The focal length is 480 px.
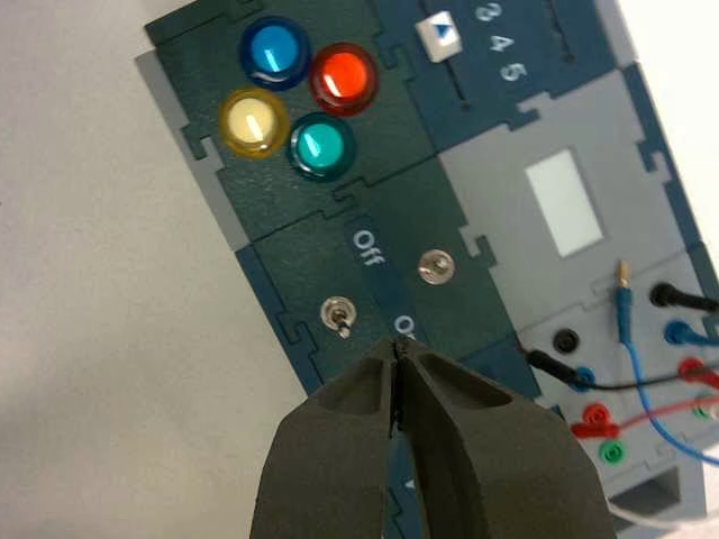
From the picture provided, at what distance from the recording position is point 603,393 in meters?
0.248

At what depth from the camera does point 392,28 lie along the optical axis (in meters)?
0.220

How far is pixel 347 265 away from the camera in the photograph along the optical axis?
233 millimetres

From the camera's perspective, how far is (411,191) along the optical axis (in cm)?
23.0

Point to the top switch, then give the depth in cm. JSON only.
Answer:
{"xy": [437, 268], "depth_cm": 23.5}

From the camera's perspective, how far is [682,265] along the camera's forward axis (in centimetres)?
24.2

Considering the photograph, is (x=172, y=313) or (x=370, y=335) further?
(x=172, y=313)

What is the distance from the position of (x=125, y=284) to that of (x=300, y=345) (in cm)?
14.9

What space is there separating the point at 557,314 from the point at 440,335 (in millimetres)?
61

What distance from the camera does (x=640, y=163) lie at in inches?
9.27

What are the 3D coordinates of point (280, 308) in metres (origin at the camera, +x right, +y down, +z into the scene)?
(-0.039, 0.019, 0.234)

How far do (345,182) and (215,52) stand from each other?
0.083m

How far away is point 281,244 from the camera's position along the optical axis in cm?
23.0

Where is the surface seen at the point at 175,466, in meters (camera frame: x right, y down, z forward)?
(-0.128, 0.138, 0.331)

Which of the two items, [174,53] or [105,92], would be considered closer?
[174,53]

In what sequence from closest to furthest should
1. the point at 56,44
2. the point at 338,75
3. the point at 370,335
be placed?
the point at 338,75, the point at 370,335, the point at 56,44

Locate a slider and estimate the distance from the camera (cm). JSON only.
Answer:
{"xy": [442, 34], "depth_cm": 20.9}

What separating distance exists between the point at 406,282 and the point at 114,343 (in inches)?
8.21

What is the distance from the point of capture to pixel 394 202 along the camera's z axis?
23.0 centimetres
